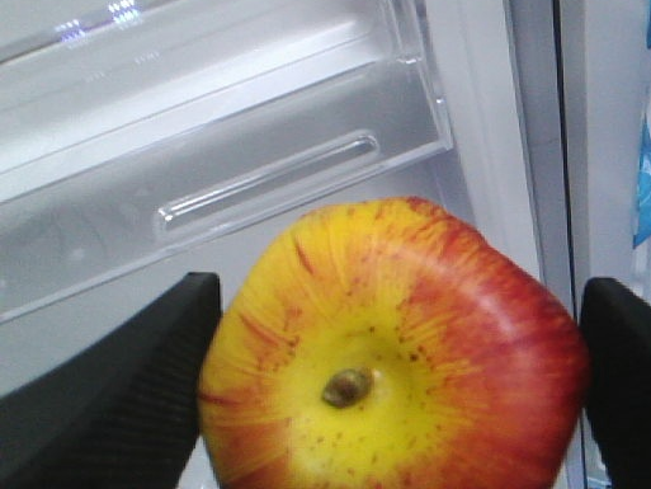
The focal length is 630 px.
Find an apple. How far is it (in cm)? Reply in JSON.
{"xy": [387, 355], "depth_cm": 9.3}
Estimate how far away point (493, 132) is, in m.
0.27
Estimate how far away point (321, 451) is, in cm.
8.8
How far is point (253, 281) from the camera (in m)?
0.10
